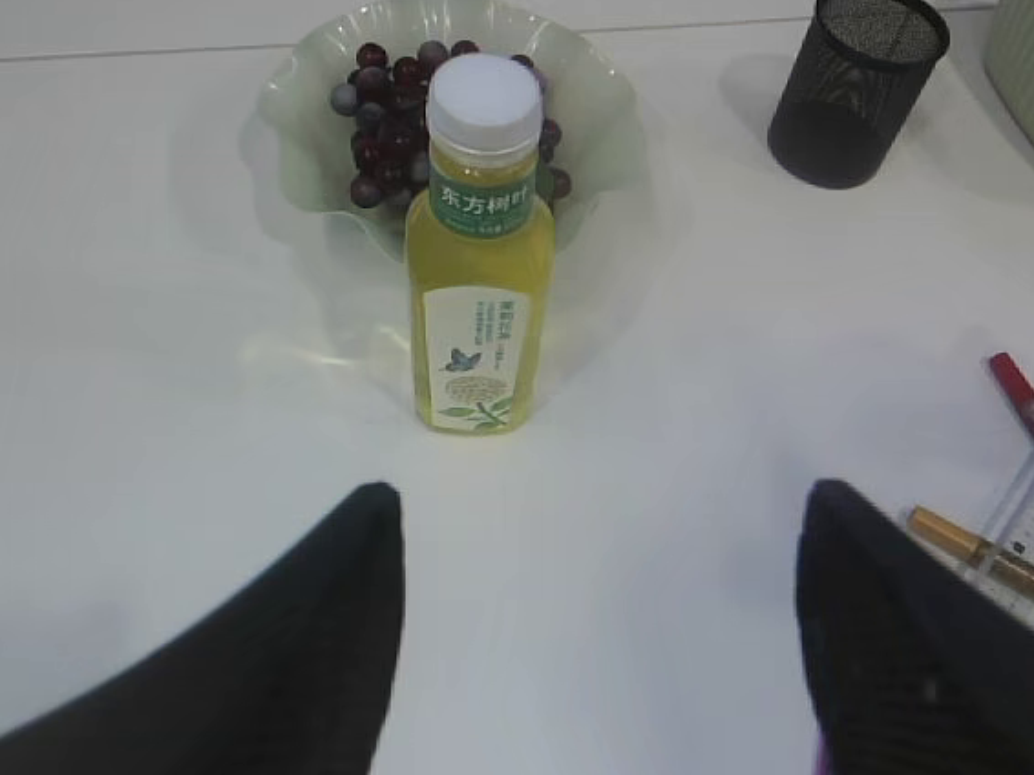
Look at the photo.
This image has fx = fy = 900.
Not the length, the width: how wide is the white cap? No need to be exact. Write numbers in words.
Thirty-nine millimetres
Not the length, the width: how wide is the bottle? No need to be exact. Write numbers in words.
Fifty-nine millimetres
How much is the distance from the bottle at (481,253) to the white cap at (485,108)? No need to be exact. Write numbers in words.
Sixty-four millimetres
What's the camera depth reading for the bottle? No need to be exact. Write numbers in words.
Three hundred fifty-one millimetres
